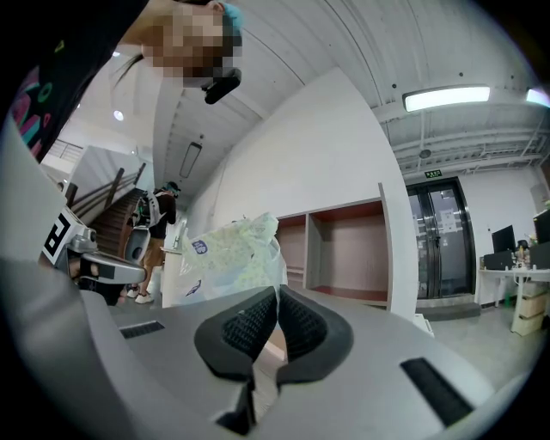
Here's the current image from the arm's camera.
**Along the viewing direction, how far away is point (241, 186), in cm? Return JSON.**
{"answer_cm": 139.8}

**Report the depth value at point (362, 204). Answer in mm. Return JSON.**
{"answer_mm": 376}

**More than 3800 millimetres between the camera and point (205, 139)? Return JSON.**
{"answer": false}

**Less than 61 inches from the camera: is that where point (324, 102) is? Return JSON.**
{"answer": true}

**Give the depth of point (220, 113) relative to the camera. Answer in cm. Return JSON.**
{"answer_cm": 163.4}

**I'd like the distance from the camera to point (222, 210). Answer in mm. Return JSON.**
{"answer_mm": 1645}

